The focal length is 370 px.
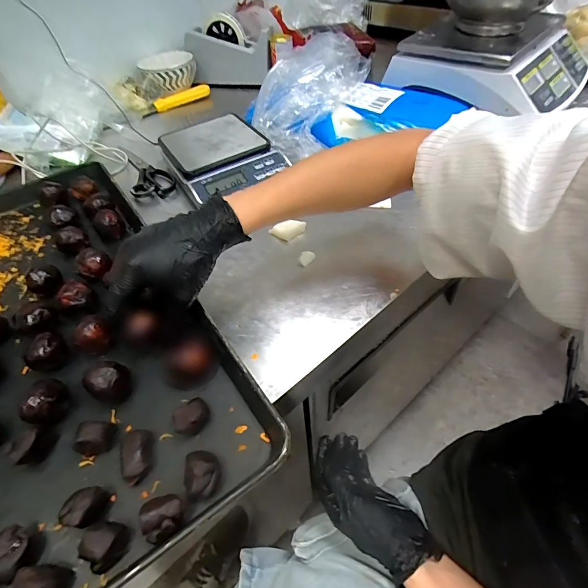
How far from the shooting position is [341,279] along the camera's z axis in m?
0.45

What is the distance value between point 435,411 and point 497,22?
933mm

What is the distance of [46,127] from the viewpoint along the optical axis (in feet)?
2.06

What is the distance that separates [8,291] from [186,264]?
0.955ft

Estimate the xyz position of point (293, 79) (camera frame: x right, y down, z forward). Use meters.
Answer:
(-0.001, -0.343, 0.582)

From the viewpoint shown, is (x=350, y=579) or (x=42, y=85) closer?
(x=350, y=579)

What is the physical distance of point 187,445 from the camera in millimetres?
325

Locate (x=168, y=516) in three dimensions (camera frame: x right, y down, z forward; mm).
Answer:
(-93, 164, 272)

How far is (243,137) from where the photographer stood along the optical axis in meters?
0.59

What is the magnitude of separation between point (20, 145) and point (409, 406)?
1.11m

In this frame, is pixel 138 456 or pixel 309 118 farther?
pixel 309 118

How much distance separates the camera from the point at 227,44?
0.79m

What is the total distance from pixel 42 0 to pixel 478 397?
1640 mm

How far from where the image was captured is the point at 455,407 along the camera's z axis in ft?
3.62

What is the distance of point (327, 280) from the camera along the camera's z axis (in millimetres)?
448

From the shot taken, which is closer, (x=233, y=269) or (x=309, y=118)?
(x=233, y=269)

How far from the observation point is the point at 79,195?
0.57 meters

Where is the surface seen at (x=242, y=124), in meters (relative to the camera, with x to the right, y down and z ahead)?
(-0.087, -0.288, 0.619)

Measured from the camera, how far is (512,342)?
1.21 meters

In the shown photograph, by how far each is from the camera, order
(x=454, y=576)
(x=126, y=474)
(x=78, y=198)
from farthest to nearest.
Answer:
1. (x=78, y=198)
2. (x=454, y=576)
3. (x=126, y=474)

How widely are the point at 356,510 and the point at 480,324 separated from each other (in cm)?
100.7

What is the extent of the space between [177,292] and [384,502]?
0.32m

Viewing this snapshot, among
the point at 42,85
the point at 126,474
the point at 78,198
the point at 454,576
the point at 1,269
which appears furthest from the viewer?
the point at 42,85
